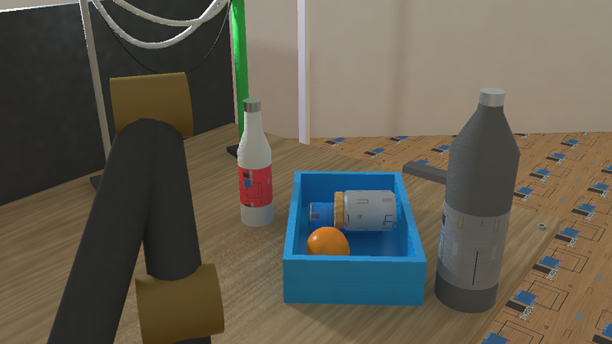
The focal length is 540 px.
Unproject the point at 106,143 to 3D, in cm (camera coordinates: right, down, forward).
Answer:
(-40.7, -5.7, 108.8)

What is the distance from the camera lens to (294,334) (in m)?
0.724

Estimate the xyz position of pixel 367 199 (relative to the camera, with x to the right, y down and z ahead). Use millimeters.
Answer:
(99, 44, 866)

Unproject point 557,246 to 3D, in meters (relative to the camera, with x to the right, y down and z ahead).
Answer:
(1.236, 0.368, 2.653)

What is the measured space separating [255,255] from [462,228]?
35.0 centimetres

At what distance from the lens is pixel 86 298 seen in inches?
18.15

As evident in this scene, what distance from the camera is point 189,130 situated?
554 mm

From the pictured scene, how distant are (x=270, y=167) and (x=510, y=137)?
0.428m

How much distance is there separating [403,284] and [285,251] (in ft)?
0.569

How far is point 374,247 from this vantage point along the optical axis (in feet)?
2.992

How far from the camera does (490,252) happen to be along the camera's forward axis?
28.44 inches

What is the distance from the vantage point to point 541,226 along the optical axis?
3.171ft

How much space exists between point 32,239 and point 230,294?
0.402 meters

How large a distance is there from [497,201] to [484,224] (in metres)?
0.034

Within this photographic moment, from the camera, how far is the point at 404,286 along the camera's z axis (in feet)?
2.508

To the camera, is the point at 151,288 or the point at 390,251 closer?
the point at 151,288

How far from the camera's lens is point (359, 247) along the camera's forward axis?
0.912 m

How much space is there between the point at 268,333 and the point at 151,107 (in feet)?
1.176

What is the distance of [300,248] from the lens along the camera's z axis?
91.1 centimetres
